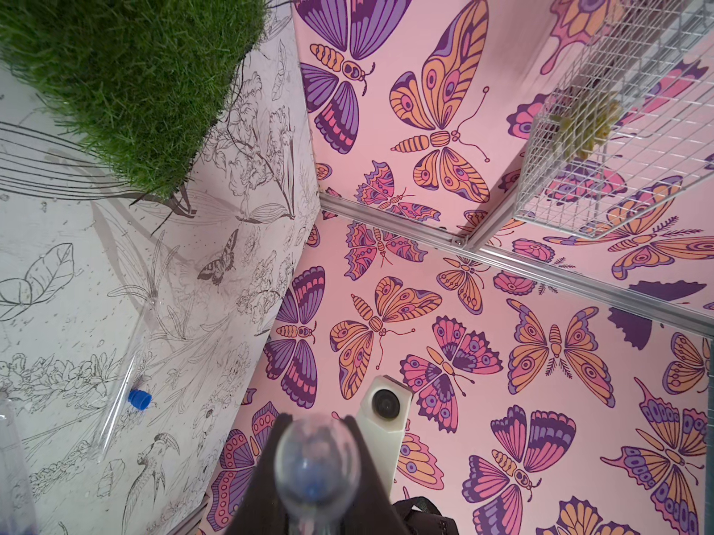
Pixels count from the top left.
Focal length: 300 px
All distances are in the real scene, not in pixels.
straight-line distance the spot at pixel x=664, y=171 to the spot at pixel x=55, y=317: 744 millimetres
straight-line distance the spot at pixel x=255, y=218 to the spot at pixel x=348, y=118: 267 millimetres
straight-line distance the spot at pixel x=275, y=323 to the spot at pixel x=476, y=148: 567 millimetres
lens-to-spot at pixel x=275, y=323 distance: 751 millimetres
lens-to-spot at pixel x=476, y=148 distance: 557 millimetres
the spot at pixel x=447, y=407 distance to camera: 709 millimetres
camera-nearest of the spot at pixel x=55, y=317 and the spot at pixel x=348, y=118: the spot at pixel x=55, y=317
